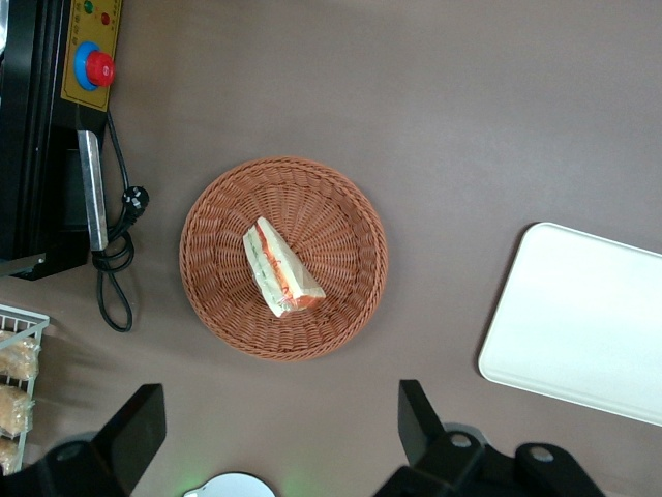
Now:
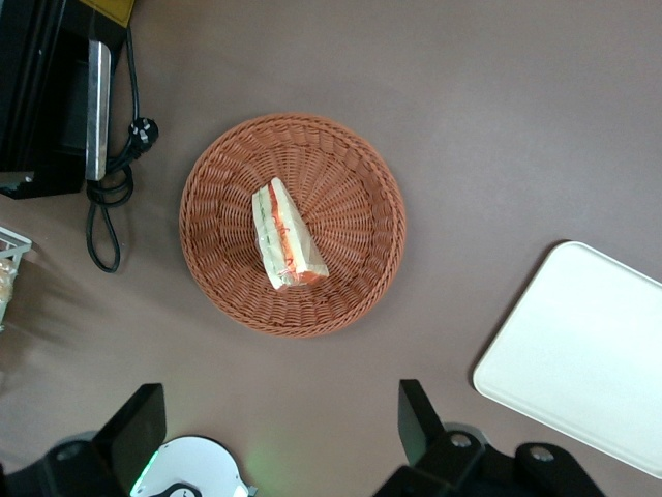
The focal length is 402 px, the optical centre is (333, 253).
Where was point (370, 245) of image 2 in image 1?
[358, 262]
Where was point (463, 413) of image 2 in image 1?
[478, 402]
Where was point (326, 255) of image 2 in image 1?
[319, 278]
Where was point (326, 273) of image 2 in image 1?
[322, 295]
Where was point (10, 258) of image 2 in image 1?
[32, 335]
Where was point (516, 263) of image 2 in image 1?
[495, 252]
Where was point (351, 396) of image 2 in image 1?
[369, 406]
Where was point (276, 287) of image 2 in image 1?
[279, 315]
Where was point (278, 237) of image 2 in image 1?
[272, 270]
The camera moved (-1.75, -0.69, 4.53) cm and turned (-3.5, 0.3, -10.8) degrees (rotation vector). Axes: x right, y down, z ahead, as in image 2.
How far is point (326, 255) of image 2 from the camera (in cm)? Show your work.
In image 1: (319, 278)
Lens distortion: small
Corrected for the turn = (319, 278) rotated by (3.5, -0.3, 10.8) degrees = (315, 250)
Parallax in x = 315 - 326 = -11 px
Pixels from centre = 315 - 333 = -18 px
Depth = (focal length · move right - pixels from centre · move ahead) / parallax = (402 · (-1.75) - (-18) · 4.53) / (-11) = (-703.5 - (-81.54)) / (-11) = -621.96 / (-11) = 56.5 cm
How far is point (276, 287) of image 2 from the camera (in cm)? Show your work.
In image 1: (279, 315)
Lens distortion: small
Corrected for the turn = (279, 315) rotated by (3.5, -0.3, 10.8) degrees = (269, 279)
Parallax in y = 279 - 287 = -8 px, too small to triangulate
Depth ≈ 46.0 cm
